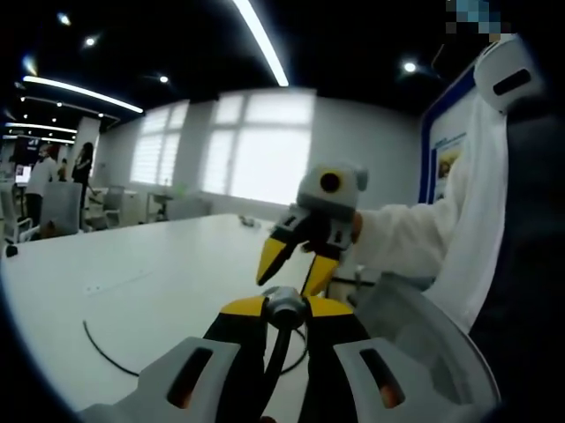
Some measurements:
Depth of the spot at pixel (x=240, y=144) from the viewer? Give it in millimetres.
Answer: Around 2571 mm
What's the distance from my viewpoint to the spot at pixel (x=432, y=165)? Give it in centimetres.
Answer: Around 175.6 cm
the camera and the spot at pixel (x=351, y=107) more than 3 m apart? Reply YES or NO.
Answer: NO
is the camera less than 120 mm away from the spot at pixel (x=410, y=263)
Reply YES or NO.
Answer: NO
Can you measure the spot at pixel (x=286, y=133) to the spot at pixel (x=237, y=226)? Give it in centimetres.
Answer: Around 154.6 cm
